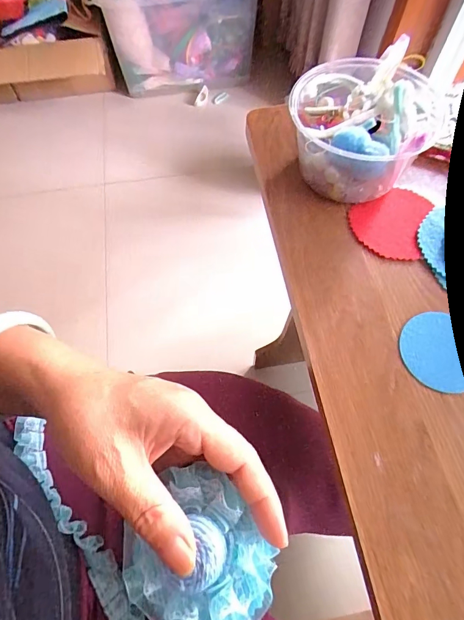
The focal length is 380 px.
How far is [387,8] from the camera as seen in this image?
96.6 cm

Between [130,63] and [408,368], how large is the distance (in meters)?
1.422

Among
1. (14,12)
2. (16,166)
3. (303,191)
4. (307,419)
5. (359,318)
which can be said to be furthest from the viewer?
(16,166)

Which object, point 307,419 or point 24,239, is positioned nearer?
point 307,419

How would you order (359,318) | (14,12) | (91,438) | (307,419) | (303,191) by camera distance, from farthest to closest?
(14,12) → (307,419) → (303,191) → (359,318) → (91,438)

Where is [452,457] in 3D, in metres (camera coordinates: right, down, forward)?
(0.136, 0.091, 0.234)

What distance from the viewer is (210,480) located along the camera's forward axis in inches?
8.13

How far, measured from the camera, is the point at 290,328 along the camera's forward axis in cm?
81.2

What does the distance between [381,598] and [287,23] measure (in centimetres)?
143.7

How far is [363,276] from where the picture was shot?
0.955 feet

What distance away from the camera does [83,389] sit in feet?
0.630

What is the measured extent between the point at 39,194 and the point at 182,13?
74.3 cm

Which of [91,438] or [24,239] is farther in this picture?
[24,239]

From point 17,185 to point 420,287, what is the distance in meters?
1.443

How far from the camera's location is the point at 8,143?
4.423ft

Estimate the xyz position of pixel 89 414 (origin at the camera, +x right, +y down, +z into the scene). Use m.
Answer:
(-0.069, 0.051, 0.184)

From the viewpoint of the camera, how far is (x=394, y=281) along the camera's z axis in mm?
287

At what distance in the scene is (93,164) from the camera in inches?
51.56

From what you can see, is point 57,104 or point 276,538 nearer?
point 276,538

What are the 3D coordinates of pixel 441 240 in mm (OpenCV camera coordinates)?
(162, -54, 293)

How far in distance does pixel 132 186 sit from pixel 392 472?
1.197 meters

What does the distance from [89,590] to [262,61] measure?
4.822 feet

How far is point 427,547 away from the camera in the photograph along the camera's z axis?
0.214 metres
